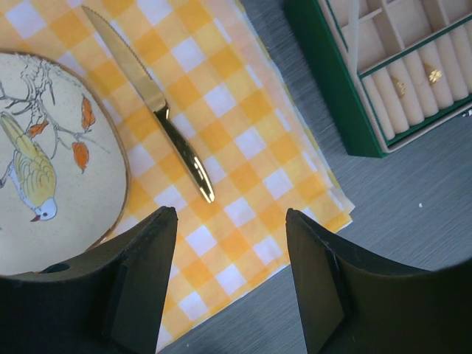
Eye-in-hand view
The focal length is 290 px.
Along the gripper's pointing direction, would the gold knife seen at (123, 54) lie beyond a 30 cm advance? nope
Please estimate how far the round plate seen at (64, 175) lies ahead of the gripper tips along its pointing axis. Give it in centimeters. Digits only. 9.5
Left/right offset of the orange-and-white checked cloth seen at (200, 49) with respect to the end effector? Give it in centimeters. left by 2.9
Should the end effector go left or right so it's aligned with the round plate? left
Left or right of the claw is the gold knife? left
